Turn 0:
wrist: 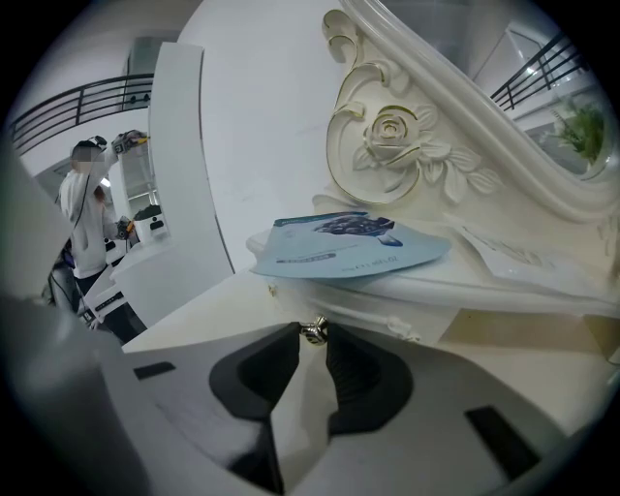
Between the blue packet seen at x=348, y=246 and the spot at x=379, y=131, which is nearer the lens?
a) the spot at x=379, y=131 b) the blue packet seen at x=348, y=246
b
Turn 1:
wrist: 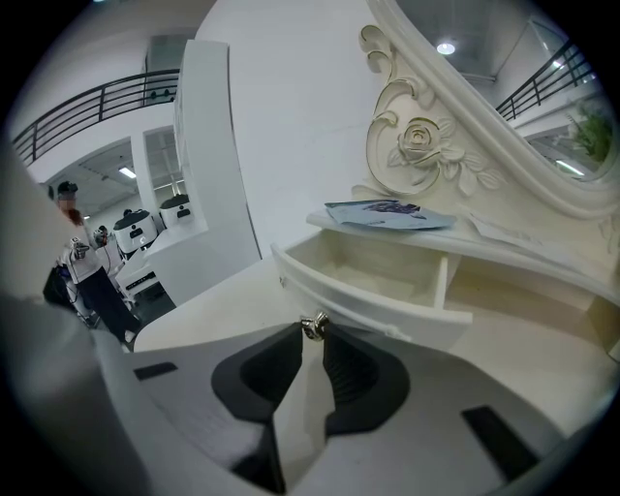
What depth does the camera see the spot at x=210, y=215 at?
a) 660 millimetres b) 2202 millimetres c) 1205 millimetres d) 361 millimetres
a
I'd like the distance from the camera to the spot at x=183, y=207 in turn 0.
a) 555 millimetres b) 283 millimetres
a
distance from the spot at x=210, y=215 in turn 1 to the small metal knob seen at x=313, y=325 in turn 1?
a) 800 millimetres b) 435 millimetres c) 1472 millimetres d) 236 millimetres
a
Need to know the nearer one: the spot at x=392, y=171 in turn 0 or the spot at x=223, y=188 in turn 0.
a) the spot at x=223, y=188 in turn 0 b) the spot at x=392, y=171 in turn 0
b
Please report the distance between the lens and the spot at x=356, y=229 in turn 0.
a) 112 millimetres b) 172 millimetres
a
